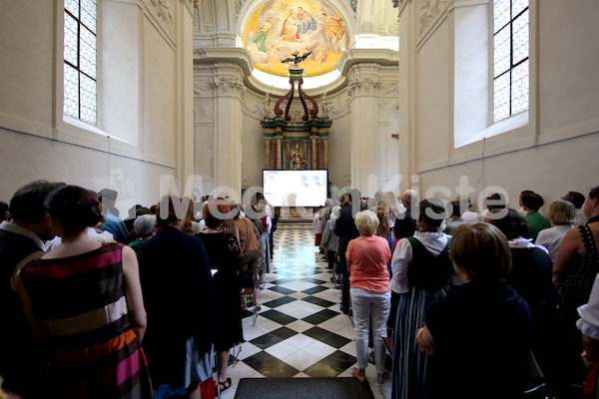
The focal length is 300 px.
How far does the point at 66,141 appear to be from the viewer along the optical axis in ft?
12.1

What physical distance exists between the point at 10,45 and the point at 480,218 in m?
5.10

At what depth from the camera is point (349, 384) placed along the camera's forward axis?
2.85m

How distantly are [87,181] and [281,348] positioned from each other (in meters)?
3.40

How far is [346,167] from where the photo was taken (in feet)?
56.0

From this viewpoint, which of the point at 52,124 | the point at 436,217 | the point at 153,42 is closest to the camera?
the point at 436,217

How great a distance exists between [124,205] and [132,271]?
4209mm

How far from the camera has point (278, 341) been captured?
12.2 ft

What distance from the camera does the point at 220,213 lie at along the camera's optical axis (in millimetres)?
2961

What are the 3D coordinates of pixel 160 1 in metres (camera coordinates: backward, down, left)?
(-6.43, -4.21, 2.96)

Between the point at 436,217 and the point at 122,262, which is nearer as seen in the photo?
the point at 122,262

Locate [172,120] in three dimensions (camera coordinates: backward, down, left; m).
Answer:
(-7.14, -1.87, 3.00)

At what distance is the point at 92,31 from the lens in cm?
529

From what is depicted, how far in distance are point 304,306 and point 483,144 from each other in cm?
388

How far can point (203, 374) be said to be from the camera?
2.11m

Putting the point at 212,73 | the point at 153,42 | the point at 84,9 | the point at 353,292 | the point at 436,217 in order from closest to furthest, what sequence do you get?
the point at 436,217 < the point at 353,292 < the point at 84,9 < the point at 153,42 < the point at 212,73

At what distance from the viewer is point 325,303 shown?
5008 millimetres

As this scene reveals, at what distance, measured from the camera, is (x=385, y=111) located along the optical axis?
13.9 metres

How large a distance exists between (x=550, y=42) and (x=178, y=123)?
6.97 m

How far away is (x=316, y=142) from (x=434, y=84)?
36.4 ft

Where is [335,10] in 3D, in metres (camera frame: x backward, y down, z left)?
(-15.20, -9.48, -1.83)

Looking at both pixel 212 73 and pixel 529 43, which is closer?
pixel 529 43
